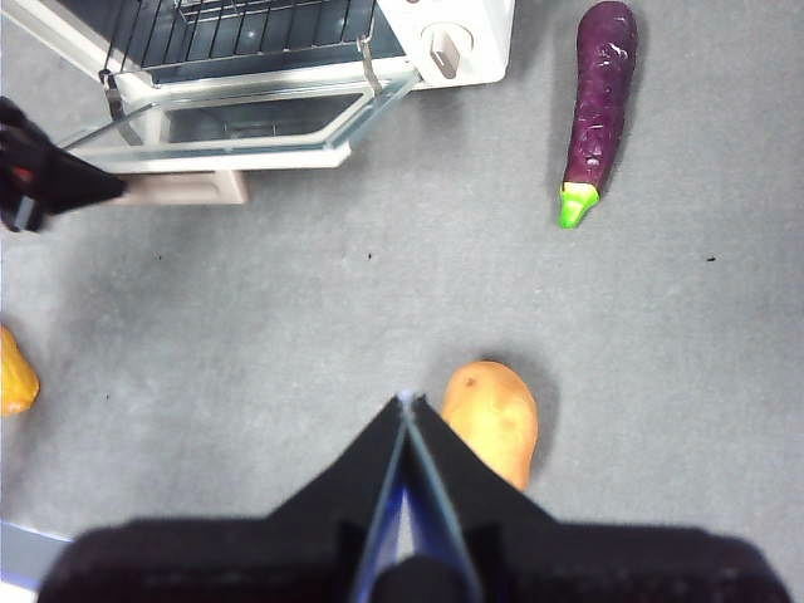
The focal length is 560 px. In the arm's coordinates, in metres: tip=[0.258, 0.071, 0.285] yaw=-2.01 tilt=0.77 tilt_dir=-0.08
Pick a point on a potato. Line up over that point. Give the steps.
Potato: at (493, 421)
Going straight down, the gripper lands at: (541, 470)
Error right in the picture ≈ -0.020 m
Error up in the picture ≈ 0.026 m
Picture right, in the arm's axes = (cos(yaw), sin(yaw)) = (cos(-2.01), sin(-2.01)) = (-0.425, -0.905)
Picture up, in the arm's axes = (-sin(yaw), cos(yaw)) = (0.905, -0.425)
Move = error right · picture right + error up · picture up = -0.020 · (-0.425, -0.905) + 0.026 · (0.905, -0.425) = (0.032, 0.007) m
New position = tip + move = (0.258, 0.071) + (0.032, 0.007) = (0.290, 0.078) m
Distance to move = √(0.032² + 0.007²) = 0.033 m
Already lined up (within 0.02 m)? 0.033 ≥ 0.02, so no
